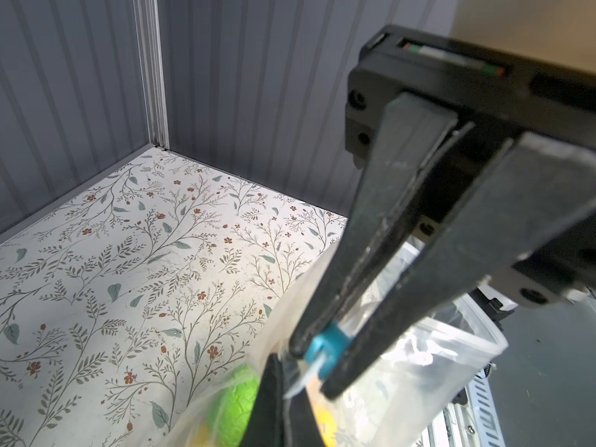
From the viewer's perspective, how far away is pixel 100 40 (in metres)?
0.47

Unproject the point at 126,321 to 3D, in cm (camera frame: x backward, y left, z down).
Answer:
(-35.2, 25.5, 13.6)

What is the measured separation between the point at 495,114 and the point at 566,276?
0.06 metres

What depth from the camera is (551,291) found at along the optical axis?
0.300 feet

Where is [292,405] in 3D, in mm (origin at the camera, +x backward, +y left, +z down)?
(-68, 2, 46)

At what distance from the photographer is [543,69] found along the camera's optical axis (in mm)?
72

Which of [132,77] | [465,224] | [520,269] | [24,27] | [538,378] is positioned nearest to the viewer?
[465,224]

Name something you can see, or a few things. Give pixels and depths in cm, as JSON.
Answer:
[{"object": "light-blue slider", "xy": [326, 346], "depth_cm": 7.3}]

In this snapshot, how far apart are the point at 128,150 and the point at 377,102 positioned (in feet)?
2.45

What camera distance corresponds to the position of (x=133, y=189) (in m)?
0.54

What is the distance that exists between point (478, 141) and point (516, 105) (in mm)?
10

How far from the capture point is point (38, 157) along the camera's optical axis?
428mm

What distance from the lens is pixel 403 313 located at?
0.07m

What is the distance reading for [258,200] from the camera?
0.63m

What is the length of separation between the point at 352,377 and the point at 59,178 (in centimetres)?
66.1

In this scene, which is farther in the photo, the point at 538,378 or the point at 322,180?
the point at 322,180

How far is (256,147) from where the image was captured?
0.68 metres

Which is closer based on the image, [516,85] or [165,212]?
[516,85]
